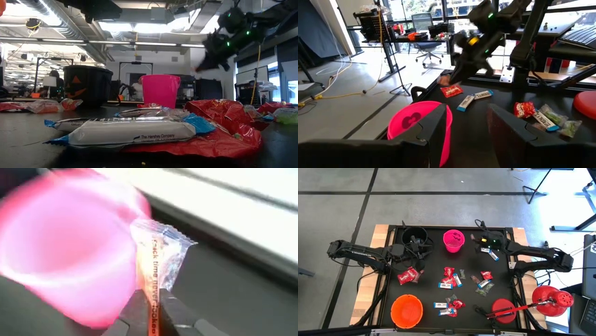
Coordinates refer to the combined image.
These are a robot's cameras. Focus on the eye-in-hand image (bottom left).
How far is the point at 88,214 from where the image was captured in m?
0.28

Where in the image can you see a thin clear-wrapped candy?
(158, 266)

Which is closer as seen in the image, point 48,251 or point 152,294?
point 152,294

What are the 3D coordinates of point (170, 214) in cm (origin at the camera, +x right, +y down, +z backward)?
(3.2, -5.7, -35.2)

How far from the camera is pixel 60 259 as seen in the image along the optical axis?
0.915 feet

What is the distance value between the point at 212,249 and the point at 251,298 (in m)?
0.09

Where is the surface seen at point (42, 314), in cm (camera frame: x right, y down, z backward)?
(-13.6, 7.9, -27.1)

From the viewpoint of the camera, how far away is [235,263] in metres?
0.29

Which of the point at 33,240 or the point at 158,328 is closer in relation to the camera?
the point at 158,328

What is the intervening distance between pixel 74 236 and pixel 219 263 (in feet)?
0.62

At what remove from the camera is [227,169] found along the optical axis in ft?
6.48

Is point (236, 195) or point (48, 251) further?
point (236, 195)

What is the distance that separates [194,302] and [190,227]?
119 millimetres

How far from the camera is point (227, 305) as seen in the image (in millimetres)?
257

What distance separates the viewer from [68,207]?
26.6cm

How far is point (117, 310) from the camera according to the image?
9.13 inches

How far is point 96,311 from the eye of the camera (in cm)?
22.1

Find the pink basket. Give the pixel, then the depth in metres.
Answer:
[64,255], 0.283 metres

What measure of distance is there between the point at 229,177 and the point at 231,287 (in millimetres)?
1816
